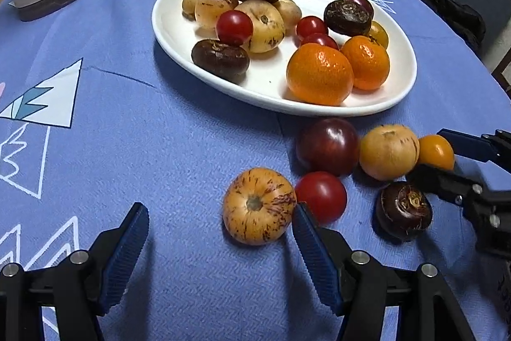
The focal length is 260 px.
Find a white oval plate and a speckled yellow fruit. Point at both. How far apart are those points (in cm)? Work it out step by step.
White oval plate: at (262, 78), depth ≈ 19.6 cm
Speckled yellow fruit: at (260, 199), depth ≈ 12.3 cm
Gap across the image ≈ 7.8 cm
Depth gap = 19.6 − 12.3 = 7.3 cm
Straight-line distance = √(gap across the image² + depth gap²) = √(7.8² + 7.3²) = 10.7 cm
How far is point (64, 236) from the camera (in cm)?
13.5
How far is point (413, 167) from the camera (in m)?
0.142
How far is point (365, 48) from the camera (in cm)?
16.8
